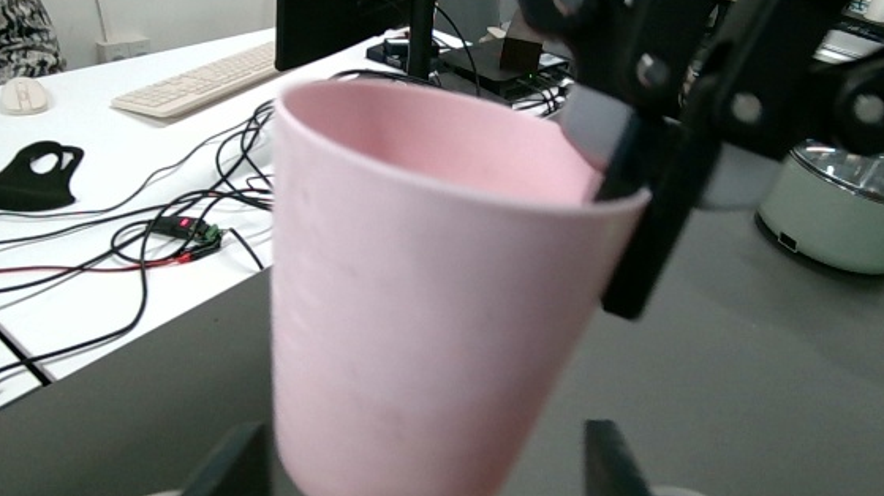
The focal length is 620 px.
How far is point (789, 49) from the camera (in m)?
0.118
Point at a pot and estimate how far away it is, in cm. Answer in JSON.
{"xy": [864, 214], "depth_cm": 84.3}
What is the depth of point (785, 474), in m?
0.606
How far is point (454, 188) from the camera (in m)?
0.097
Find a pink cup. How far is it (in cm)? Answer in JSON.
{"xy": [449, 251], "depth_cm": 10.3}
